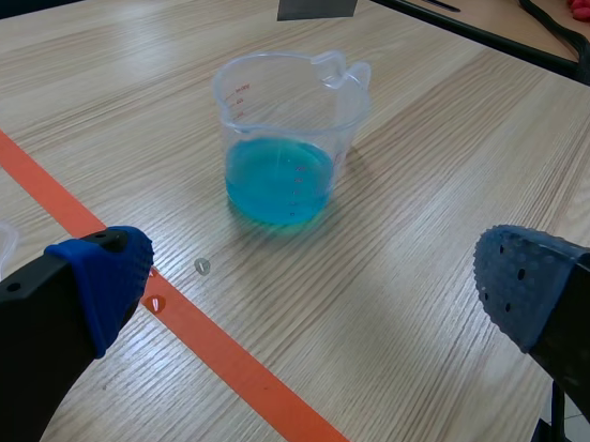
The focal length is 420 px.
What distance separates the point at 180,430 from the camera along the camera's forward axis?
0.641ft

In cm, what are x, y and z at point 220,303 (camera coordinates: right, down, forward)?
(-4.4, 4.8, 24.5)

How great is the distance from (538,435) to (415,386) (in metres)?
0.063

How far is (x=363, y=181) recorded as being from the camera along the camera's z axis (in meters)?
0.336

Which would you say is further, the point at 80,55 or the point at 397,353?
the point at 80,55

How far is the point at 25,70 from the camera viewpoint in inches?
15.44

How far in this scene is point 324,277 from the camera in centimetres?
26.7

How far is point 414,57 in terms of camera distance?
0.506m

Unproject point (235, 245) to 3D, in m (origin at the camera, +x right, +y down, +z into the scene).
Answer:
(-0.040, 0.016, 0.276)

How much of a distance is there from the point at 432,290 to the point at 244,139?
0.150 meters

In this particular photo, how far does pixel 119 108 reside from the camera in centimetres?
36.7

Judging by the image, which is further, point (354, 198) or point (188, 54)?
point (188, 54)

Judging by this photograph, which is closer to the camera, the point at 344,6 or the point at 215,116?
the point at 344,6

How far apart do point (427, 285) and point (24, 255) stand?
0.832 feet

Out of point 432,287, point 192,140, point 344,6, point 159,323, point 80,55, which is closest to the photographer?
point 344,6

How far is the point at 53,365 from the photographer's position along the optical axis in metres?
0.078

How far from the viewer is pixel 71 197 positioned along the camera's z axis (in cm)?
28.8

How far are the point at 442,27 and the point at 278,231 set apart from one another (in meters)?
0.485

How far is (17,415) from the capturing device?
69 millimetres

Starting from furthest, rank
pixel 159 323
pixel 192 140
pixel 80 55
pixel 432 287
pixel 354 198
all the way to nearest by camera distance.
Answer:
pixel 80 55 > pixel 192 140 > pixel 354 198 > pixel 432 287 > pixel 159 323

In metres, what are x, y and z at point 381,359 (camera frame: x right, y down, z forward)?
(0.048, 0.077, 0.233)

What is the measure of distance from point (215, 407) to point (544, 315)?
165 millimetres

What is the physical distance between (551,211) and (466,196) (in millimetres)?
69
